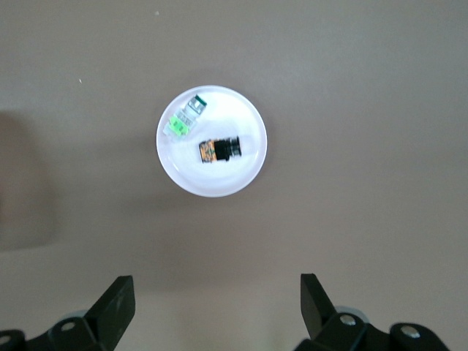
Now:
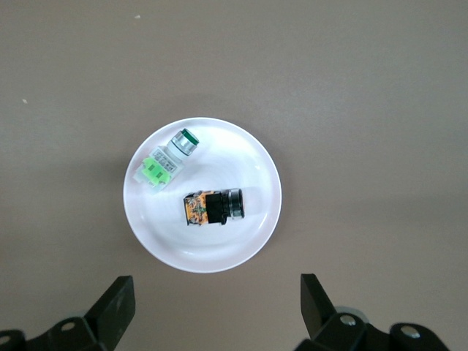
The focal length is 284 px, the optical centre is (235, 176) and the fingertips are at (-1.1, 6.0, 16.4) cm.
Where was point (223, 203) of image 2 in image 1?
[226, 146]
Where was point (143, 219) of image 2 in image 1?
[171, 161]
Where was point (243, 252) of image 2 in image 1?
[242, 181]
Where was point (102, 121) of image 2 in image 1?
[136, 93]
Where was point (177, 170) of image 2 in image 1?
[193, 124]
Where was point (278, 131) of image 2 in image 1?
[264, 93]
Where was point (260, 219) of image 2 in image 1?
[253, 157]
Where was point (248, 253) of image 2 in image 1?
[245, 181]
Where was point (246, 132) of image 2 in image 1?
[239, 95]
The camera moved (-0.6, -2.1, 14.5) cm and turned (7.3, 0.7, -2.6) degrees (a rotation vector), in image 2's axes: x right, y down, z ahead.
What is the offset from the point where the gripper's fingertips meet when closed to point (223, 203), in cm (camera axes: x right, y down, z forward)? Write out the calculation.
In image 1: (226, 146)
Lens distortion: small
Corrected for the turn = (226, 146) rotated by (-7.3, -0.7, 2.6) degrees = (223, 182)
Shift in y = 182 - 203 = -21 px
Pixels from centre = 182 - 176 = 6 px
Depth = (focal length × move down - pixels from centre × move ahead) / shift = (284 × (-2.1) - 6 × 14.5) / (-21) = (-596.4 - 87) / (-21) = -683.4 / (-21) = 32.5 cm
Right of the camera = (x - centre x) × depth / focal length = (223 - 235) × 32.5 / 284 = -1.4 cm
Down from the camera = (y - centre y) × depth / focal length = (203 - 176) × 32.5 / 284 = 3.1 cm
Offset = (right, down, depth) - fingertips = (-1.4, 3.1, 32.5) - (-1.1, 6.0, 16.4) = (-0.3, -2.9, 16.1) cm
Between the fingers? no
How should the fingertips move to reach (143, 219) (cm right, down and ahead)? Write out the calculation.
In image 1: (171, 161)
Lens distortion: small
Corrected for the turn = (171, 161) rotated by (-7.3, -0.7, 2.6) degrees = (167, 194)
Shift in y = 194 - 219 = -25 px
Pixels from centre = 194 - 176 = 18 px
Depth = (focal length × move down - pixels from centre × move ahead) / shift = (284 × (-2.1) - 18 × 14.5) / (-25) = (-596.4 - 261) / (-25) = -857.4 / (-25) = 34.3 cm
Right of the camera = (x - centre x) × depth / focal length = (143 - 235) × 34.3 / 284 = -11.1 cm
Down from the camera = (y - centre y) × depth / focal length = (219 - 176) × 34.3 / 284 = 5.2 cm
Offset = (right, down, depth) - fingertips = (-11.1, 5.2, 34.3) - (-1.1, 6.0, 16.4) = (-10.0, -0.8, 17.9) cm
Between the fingers? no
